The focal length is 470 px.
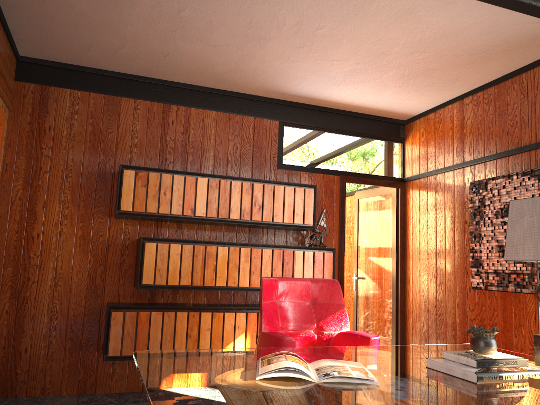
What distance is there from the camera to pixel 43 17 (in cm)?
307

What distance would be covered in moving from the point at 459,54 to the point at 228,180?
197 centimetres

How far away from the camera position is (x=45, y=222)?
3.61 m

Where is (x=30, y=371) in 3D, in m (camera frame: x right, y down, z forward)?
(-1.77, 1.25, 3.46)

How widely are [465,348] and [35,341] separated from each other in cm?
298

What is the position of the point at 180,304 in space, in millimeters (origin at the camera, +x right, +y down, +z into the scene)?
(-729, 828, 3815)

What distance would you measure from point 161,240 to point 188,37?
1511 millimetres

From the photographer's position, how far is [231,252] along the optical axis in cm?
375

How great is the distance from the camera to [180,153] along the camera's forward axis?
4.03 metres

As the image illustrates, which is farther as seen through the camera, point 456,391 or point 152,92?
point 152,92

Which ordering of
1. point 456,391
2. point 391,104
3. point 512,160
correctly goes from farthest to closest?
point 391,104 > point 512,160 > point 456,391

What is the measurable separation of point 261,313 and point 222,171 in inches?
65.4

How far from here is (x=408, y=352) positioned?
7.52 ft

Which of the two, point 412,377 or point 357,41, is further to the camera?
point 357,41

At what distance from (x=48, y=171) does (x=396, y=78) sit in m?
2.87

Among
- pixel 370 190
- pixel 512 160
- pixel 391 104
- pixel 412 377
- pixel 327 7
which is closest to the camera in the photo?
pixel 412 377

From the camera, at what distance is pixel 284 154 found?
173 inches

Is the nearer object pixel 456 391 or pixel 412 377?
pixel 456 391

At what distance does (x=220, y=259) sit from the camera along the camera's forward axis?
372cm

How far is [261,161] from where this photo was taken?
14.0 ft

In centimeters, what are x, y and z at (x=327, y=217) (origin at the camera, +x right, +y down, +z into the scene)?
(55, 14, 444)

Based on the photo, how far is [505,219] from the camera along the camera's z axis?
11.4ft

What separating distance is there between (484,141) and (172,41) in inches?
101
